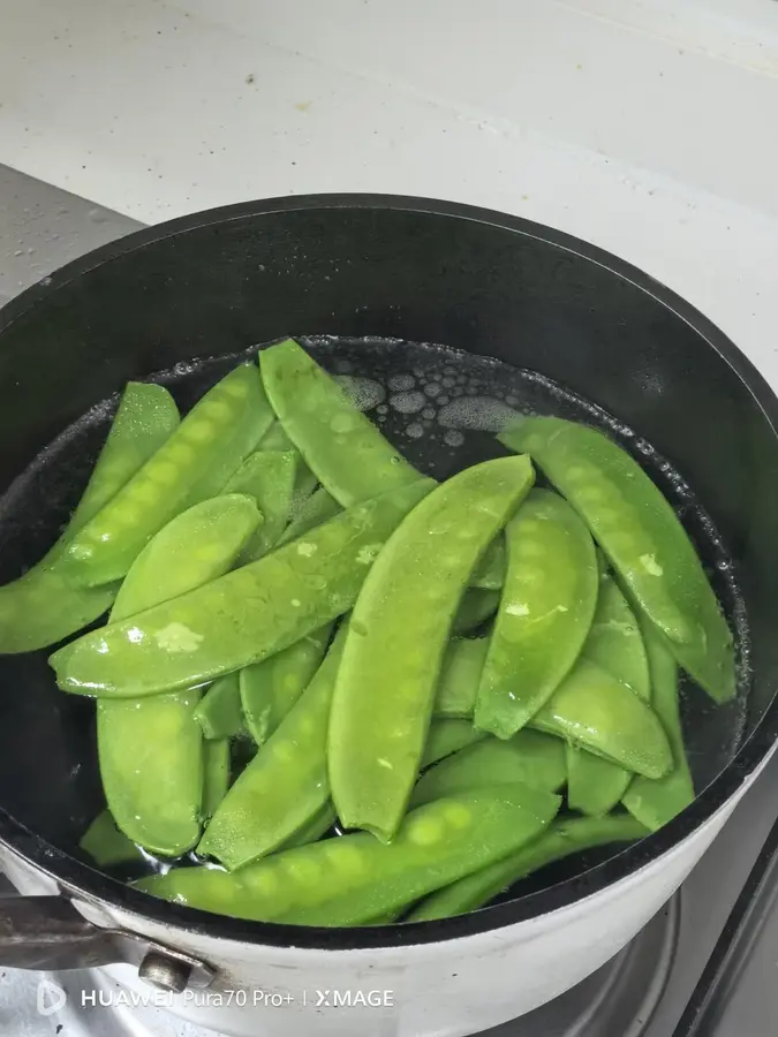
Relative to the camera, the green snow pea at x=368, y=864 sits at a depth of 31 centimeters.
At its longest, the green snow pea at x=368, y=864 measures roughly 9 centimeters.
